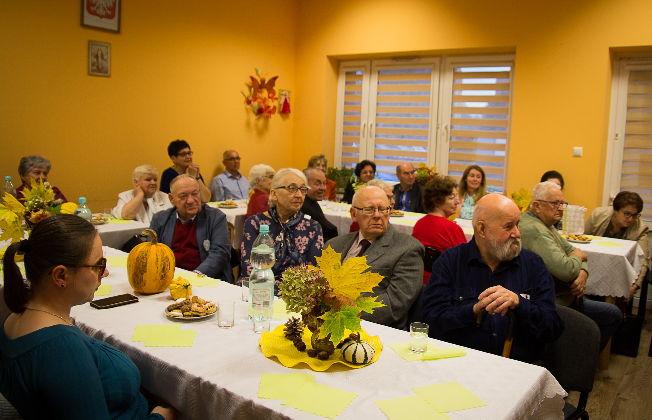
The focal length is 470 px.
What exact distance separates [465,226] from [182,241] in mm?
2727

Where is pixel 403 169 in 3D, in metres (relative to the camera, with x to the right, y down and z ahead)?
(0.96, -0.50, 5.82)

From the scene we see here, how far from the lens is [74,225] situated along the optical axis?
136 centimetres

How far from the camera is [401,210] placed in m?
5.94

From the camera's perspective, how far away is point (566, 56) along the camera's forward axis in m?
5.70

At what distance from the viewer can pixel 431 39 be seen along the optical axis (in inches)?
258

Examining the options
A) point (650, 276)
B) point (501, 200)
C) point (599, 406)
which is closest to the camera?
point (501, 200)

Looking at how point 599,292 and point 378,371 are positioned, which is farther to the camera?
point 599,292

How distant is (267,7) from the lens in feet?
23.5

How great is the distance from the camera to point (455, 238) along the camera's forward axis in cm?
329

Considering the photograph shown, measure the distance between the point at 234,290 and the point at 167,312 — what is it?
453 millimetres

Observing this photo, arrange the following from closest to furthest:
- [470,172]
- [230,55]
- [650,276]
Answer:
1. [650,276]
2. [470,172]
3. [230,55]

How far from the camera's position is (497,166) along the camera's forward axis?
663cm

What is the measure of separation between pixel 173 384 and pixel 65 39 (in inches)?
185

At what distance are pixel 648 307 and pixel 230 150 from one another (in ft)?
18.0

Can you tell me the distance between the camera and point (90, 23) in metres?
5.06

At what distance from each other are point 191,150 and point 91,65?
1.55 meters

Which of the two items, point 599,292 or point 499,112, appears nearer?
point 599,292

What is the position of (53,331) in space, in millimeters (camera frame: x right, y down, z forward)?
(-723, 321, 1242)

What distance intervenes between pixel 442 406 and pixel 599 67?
219 inches

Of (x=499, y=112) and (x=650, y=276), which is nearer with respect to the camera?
(x=650, y=276)

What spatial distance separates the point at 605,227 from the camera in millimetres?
4535

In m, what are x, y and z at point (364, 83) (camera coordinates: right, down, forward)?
(0.61, -2.02, 7.53)
